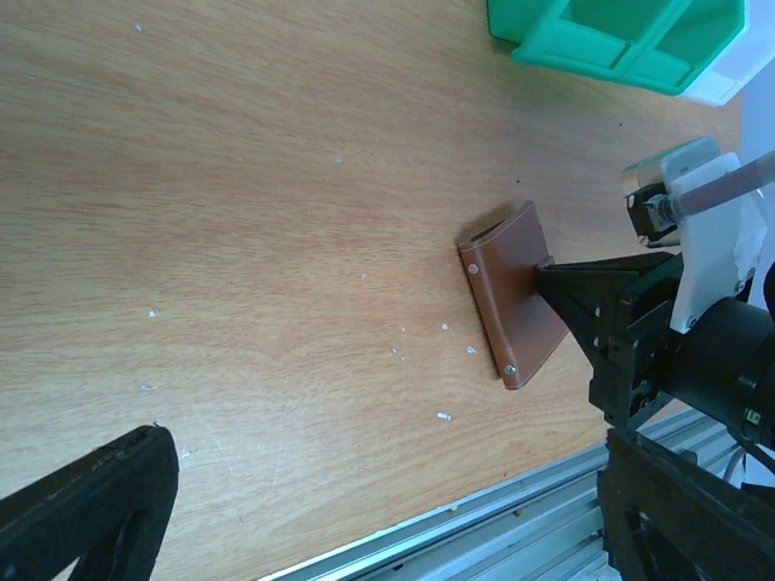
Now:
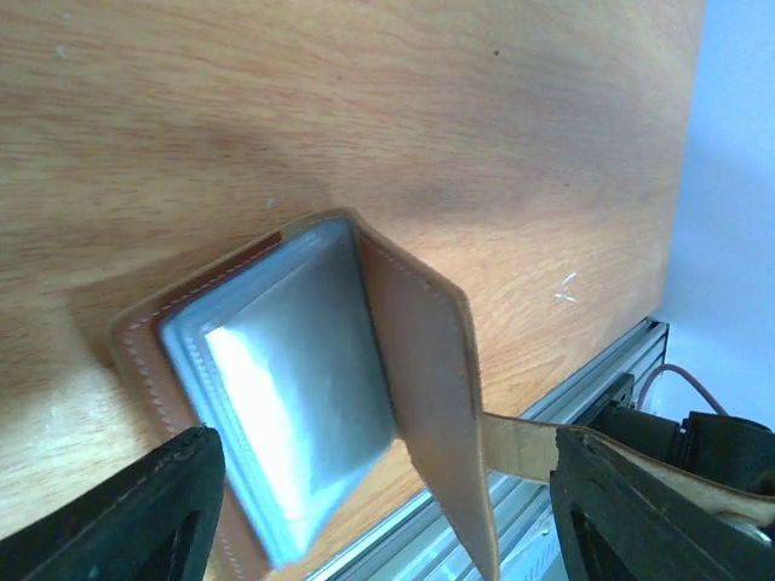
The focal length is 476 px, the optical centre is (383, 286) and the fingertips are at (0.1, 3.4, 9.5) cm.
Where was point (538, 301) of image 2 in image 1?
[571, 363]
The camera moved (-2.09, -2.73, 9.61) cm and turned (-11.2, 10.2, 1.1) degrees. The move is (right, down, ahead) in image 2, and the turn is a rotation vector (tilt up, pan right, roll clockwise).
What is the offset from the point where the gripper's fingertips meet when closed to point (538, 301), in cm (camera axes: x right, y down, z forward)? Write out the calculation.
In image 1: (571, 363)
Lens distortion: small
Without the rotation = (571, 363) rotated by (11.2, -10.2, -1.1) degrees = (477, 265)
Disparity in x = 477 - 538 = -61 px
Pixels from centre = 477 - 383 = 94 px
Depth = (focal length * move right - pixels from centre * move ahead) / disparity = (476 * (-2.09) - 94 * 9.61) / (-61) = (-994.84 - 903.34) / (-61) = -1898.18 / (-61) = 31.1 cm
Right of the camera = (x - centre x) * depth / focal length = (538 - 383) * 31.1 / 476 = 10.1 cm
Down from the camera = (y - centre y) * depth / focal length = (301 - 286) * 31.1 / 476 = 1.0 cm
From the fingertips = (right, down, depth) - fingertips = (10.1, 1.0, 31.1) - (0.1, 3.4, 9.5) = (10.0, -2.4, 21.6) cm
Between the fingers? no
